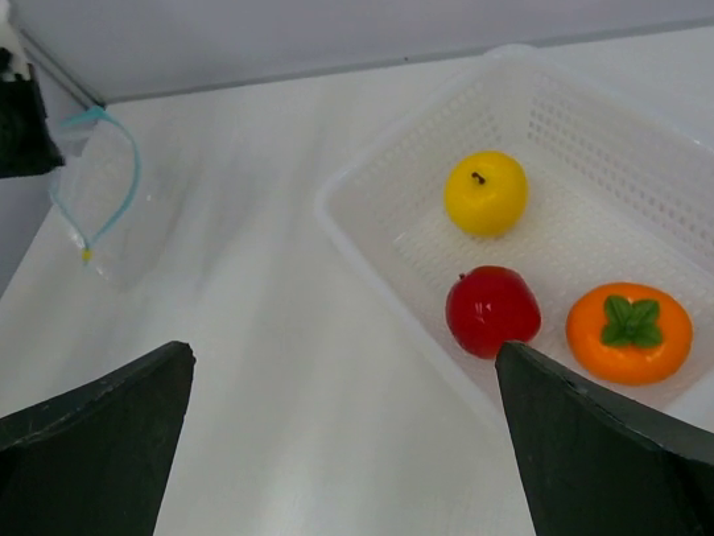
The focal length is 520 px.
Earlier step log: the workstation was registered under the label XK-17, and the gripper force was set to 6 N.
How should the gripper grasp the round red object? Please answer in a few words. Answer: Gently, around its sides.
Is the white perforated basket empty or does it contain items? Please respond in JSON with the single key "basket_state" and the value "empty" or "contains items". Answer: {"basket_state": "contains items"}
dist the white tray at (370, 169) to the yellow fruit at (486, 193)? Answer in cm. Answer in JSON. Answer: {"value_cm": 11.6}
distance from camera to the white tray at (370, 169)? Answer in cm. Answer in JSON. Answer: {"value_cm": 51.1}
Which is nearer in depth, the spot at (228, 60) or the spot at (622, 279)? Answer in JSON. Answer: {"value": "spot at (622, 279)"}
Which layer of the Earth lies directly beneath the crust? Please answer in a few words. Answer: The mantle.
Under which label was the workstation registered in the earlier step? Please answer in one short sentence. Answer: The workstation was registered under the label XK-17.
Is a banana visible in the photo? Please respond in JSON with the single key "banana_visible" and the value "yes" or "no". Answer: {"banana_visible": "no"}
